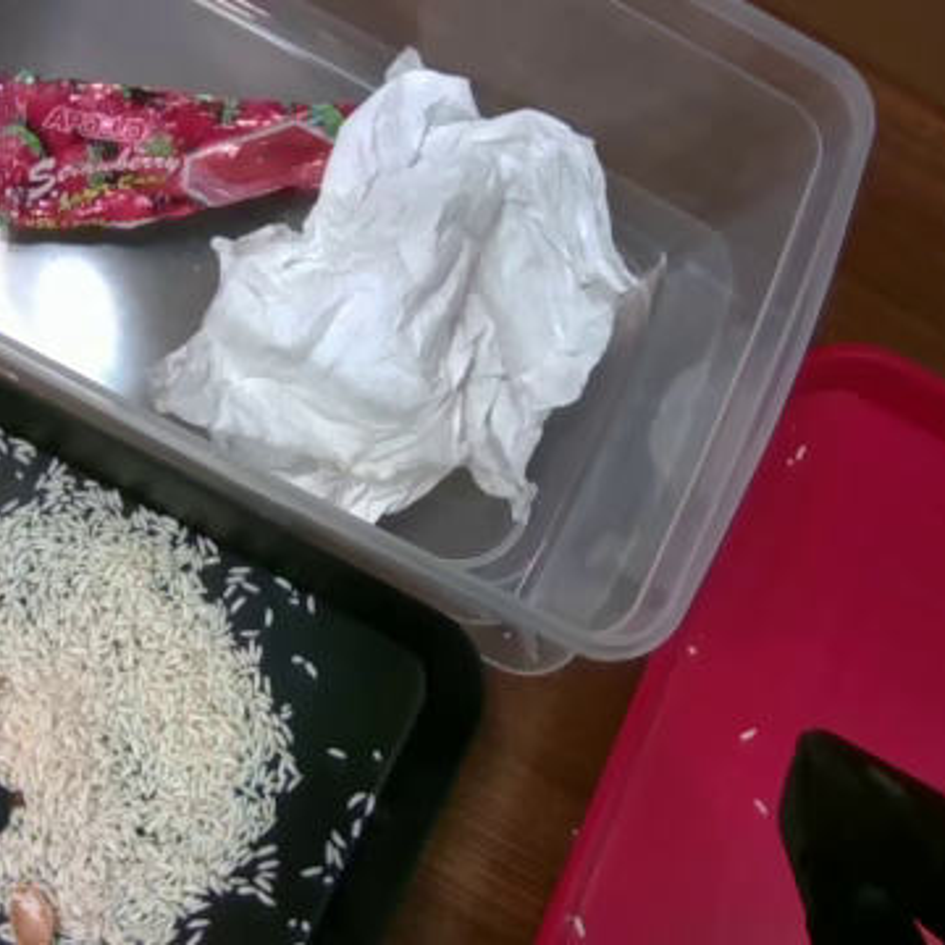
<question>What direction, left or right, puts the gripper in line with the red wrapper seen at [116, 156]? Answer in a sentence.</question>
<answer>Relative to my fingers, the red wrapper seen at [116, 156] is on my left.</answer>
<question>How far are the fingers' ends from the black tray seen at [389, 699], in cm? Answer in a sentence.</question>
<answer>Measured at the fingertips, my distance to the black tray seen at [389, 699] is 19.6 centimeters.</answer>
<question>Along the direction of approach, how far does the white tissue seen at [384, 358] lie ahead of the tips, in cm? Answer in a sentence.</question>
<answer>Moving straight along its axis, the tool tip reaches the level of the white tissue seen at [384, 358] after 18.4 centimeters.</answer>
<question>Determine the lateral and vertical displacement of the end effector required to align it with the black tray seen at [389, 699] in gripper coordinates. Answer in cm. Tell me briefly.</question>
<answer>It's 0.5 centimeters to the right and 12.2 centimeters down.</answer>
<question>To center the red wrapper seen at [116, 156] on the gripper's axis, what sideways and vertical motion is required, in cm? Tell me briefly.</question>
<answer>Shift 9.2 centimeters to the left and 4.1 centimeters up.</answer>
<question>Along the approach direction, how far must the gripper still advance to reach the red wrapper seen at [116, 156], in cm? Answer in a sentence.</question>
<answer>Counting only the direction the gripper points, the red wrapper seen at [116, 156] is ahead of the jaw tips by 25.0 centimeters.</answer>
